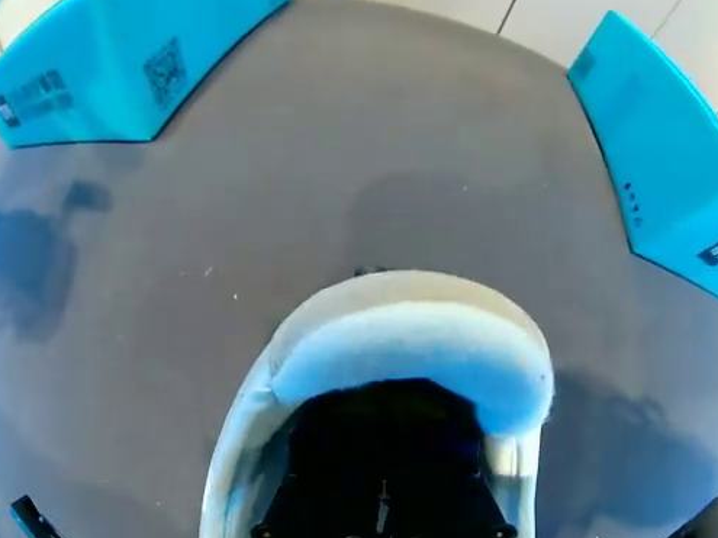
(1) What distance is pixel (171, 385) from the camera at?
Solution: 5.1in
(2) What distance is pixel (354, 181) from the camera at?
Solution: 7.1in
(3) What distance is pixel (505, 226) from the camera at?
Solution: 7.1in
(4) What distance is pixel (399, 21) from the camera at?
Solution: 11.1in
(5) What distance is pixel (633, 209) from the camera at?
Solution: 7.6in
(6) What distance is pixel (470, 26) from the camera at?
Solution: 12.1in
